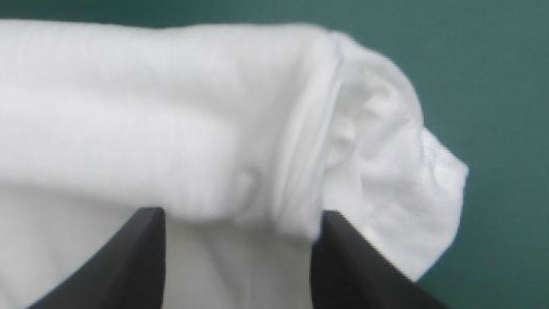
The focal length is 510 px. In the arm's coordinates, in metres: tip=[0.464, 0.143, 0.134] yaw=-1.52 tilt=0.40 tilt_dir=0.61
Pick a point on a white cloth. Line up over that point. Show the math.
White cloth: pixel (46, 129)
Spot straight below the gripper: (260, 216)
Offset right in the picture: about -0.069 m
Offset up in the picture: about 0.024 m
Picture right, in the arm's axes = (cos(yaw), sin(yaw)) = (cos(-1.52), sin(-1.52)) = (0.051, -0.999)
Picture up, in the arm's axes = (-sin(yaw), cos(yaw)) = (0.999, 0.051)
Move = offset right * picture right + offset up * picture up = -0.069 * (0.051, -0.999) + 0.024 * (0.999, 0.051) = (0.020, 0.070) m
Target = tip + move = (0.464, 0.143) + (0.020, 0.070) = (0.484, 0.213) m
Length of the move = sqrt(0.020^2 + 0.070^2) = 0.073 m
Lined up already (within 0.02 m)? 0.073 >= 0.02, so no
